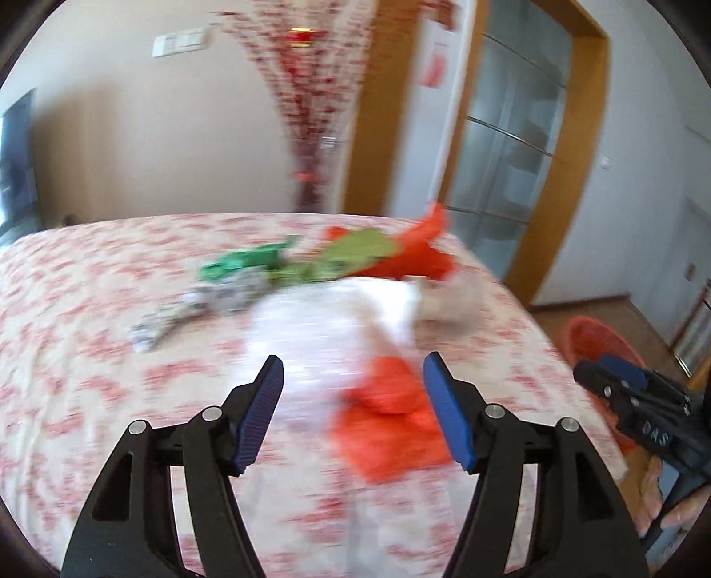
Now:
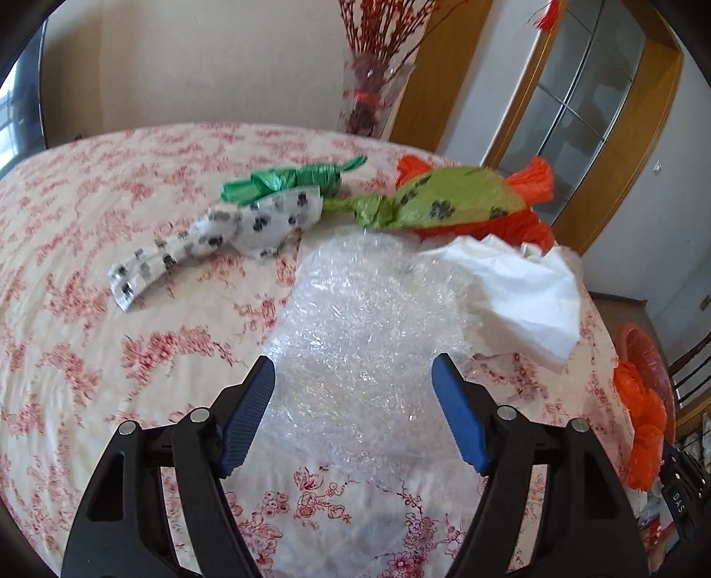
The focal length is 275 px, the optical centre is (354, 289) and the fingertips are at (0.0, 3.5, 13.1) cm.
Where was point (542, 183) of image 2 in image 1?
[434, 227]
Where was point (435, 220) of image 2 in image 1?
[335, 274]
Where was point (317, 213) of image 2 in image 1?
[266, 282]
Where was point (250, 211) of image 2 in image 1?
[221, 285]
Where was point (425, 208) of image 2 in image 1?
[331, 266]
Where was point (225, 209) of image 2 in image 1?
[205, 285]
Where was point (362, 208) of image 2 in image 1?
[294, 274]
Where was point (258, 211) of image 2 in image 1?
[227, 284]
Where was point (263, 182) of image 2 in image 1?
[227, 264]
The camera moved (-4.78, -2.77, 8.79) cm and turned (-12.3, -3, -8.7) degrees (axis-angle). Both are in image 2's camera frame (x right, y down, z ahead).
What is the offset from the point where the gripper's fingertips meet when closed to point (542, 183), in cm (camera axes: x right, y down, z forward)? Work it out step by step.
Match in image 1: (434, 227)
Lens distortion: too large to triangulate
Depth ≈ 20.3 cm
Right of the camera ≈ 18.0 cm
Down from the camera ≈ -10.1 cm
From the fingertips = (right, down, depth) - fingertips = (18.0, -10.1, 20.3) - (0.0, 3.5, 13.1) = (18.0, -13.6, 7.2) cm
Would closing now pinch that exact spot? no
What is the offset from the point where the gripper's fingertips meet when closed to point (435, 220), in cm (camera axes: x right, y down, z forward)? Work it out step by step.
Match in image 1: (335, 274)
Lens distortion: small
Corrected for the turn = (335, 274) rotated by (12.3, 3, 8.7) degrees = (356, 212)
Parallax in x = 356 - 435 = -79 px
Pixels from centre = 356 - 354 = 2 px
Depth = (focal length × move right - pixels from centre × move ahead) / parallax = (275 × (-4.78) - 2 × 8.79) / (-79) = (-1314.5 - 17.58) / (-79) = -1332.08 / (-79) = 16.9 cm
Right of the camera ≈ 5.2 cm
Down from the camera ≈ -4.4 cm
From the fingertips = (right, down, depth) - fingertips = (5.2, -4.4, 16.9) - (0.0, 3.5, 13.1) = (5.2, -7.9, 3.8) cm
Would closing now pinch that exact spot? no
